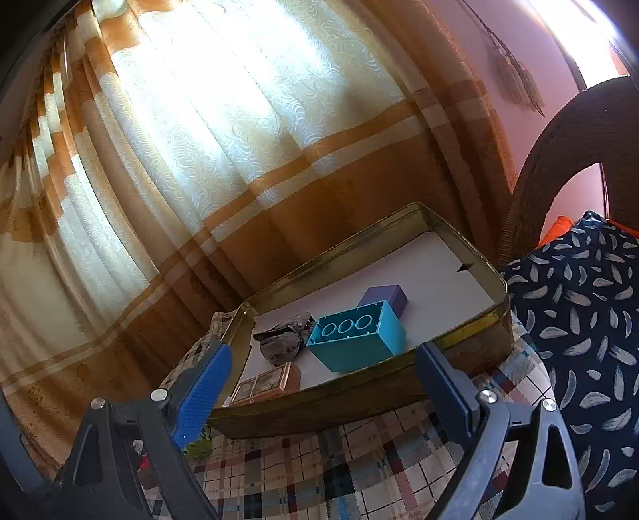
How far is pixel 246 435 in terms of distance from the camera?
0.636 ft

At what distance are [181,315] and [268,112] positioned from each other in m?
0.67

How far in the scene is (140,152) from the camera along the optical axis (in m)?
0.45

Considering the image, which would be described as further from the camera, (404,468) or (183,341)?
(183,341)

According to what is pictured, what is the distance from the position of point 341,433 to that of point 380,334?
0.08m

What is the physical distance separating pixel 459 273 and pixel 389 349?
0.336 feet

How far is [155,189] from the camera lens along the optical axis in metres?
0.53

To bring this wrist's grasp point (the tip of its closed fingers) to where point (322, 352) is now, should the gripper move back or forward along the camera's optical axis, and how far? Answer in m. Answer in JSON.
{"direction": "forward", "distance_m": 0.053}

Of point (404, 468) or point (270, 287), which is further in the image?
point (270, 287)

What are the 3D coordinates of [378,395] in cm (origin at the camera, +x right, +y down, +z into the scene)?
(3.5, 7.4, 13.8)

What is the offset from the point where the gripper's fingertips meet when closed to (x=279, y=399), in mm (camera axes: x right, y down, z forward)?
(-30, 46, 19)

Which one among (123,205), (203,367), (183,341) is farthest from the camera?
(183,341)

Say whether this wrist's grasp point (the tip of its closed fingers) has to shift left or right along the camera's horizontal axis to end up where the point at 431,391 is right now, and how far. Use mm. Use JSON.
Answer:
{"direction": "right", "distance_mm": 44}

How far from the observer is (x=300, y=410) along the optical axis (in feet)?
0.50

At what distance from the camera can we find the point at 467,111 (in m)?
0.27

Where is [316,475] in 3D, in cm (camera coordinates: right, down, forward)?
(-0.4, 14.2, 13.3)

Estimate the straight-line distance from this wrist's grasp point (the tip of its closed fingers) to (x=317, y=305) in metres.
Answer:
0.18

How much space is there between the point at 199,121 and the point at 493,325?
0.62 meters

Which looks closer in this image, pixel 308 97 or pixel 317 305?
pixel 317 305

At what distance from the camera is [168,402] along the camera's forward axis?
2.50 inches

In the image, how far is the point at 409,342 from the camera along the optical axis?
0.18m

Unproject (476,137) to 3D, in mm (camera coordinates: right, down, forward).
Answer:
(246, -220, 288)

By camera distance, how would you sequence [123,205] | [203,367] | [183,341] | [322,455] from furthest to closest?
[183,341] → [123,205] → [322,455] → [203,367]

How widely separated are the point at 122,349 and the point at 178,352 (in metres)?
0.43

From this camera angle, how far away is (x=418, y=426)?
0.413ft

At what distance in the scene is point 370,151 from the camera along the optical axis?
436mm

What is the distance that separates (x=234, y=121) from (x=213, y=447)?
555 millimetres
